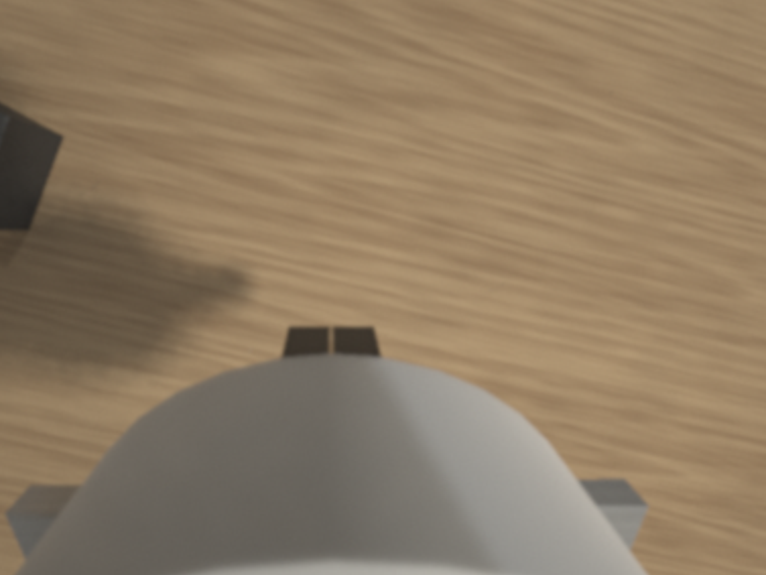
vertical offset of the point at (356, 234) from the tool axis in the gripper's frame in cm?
Moving 1.9 centimeters up aligns it.
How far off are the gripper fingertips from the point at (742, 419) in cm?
About 23.8 centimeters from the point at (742, 419).
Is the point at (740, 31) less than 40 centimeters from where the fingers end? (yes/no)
Yes.
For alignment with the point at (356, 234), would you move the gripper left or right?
Hmm, right.
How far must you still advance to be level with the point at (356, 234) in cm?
Approximately 7.9 centimeters.
